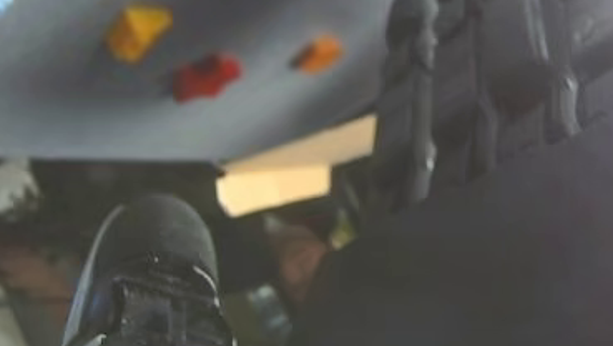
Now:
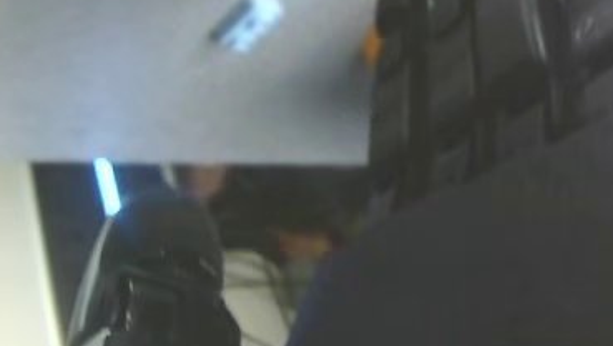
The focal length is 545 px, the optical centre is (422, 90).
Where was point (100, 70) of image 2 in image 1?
out of view
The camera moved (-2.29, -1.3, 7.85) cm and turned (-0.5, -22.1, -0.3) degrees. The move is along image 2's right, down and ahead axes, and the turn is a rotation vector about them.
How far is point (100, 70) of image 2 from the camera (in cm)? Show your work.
Same point in image 1: out of view, so can't triangulate
Estimated depth ≈ 26.8 cm
